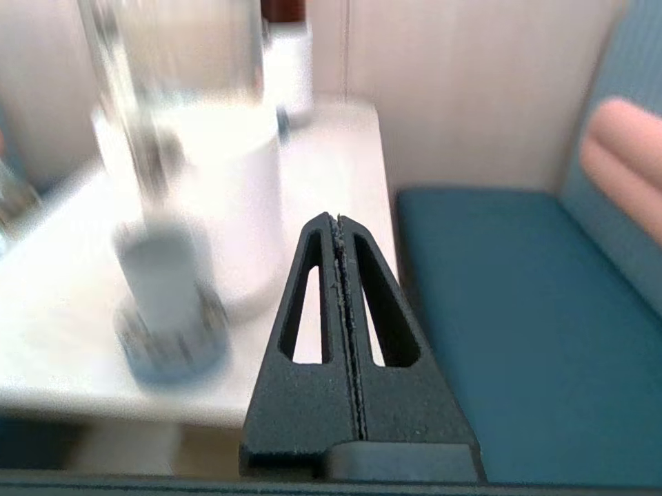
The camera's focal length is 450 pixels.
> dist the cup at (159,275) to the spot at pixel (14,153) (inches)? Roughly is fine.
They're about 60 inches apart.
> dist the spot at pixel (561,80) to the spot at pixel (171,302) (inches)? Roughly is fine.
They're about 55 inches apart.
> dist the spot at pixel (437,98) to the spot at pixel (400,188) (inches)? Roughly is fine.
They're about 13 inches apart.
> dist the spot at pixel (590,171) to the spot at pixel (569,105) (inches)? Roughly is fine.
They're about 12 inches apart.
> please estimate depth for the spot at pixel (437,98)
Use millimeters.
1417 millimeters.
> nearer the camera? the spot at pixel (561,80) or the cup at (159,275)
Closer: the cup at (159,275)
